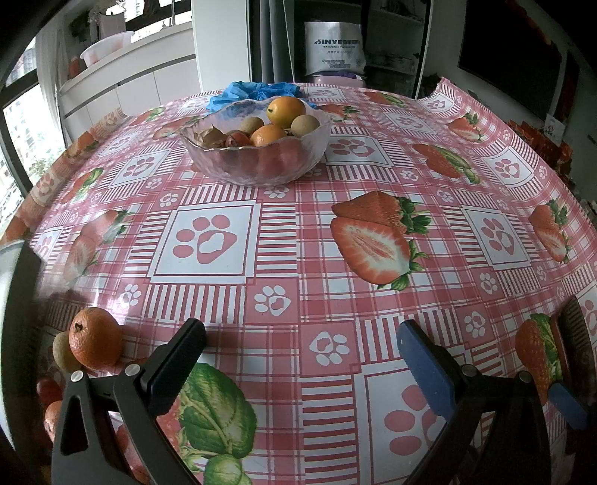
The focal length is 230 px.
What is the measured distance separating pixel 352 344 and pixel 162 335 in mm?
107

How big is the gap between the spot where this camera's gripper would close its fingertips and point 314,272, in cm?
2.7

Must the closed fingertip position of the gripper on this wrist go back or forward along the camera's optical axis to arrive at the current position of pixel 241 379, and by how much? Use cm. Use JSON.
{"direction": "back", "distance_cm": 3.1}

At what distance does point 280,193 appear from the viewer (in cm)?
18.0

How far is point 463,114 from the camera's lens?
0.307 meters

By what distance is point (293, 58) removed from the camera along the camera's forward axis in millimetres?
806

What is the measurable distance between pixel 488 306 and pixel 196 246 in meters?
0.211

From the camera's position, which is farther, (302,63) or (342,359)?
(302,63)

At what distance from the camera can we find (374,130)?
26.5cm

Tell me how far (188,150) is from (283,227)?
0.094m

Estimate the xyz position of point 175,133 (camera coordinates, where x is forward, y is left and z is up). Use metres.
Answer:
(0.273, 0.188, 0.182)

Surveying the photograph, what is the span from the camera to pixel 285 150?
0.470 feet

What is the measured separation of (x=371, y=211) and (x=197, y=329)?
142 millimetres

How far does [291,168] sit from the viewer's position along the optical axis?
0.164 metres

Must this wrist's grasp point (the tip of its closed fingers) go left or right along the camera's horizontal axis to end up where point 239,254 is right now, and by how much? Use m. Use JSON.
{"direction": "left", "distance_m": 0.039}

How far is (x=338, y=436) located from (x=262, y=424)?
0.036 metres

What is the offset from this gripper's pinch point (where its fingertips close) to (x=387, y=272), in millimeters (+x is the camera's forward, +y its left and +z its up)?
(6, -54, 24)

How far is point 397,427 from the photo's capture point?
83mm

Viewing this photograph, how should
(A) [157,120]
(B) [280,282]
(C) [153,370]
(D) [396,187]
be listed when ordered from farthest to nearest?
(A) [157,120]
(D) [396,187]
(B) [280,282]
(C) [153,370]

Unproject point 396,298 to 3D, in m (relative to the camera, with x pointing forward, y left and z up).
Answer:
(0.126, -0.056, -0.026)

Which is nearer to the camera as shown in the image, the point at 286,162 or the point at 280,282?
the point at 280,282

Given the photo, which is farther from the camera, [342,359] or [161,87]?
[161,87]

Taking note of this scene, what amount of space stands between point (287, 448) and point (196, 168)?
24.2 cm

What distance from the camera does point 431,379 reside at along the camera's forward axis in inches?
2.69

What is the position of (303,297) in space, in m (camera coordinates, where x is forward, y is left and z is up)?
(0.127, -0.001, -0.024)

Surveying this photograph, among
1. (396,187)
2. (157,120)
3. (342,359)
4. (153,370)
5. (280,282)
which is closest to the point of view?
(153,370)

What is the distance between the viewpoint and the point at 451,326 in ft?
0.373
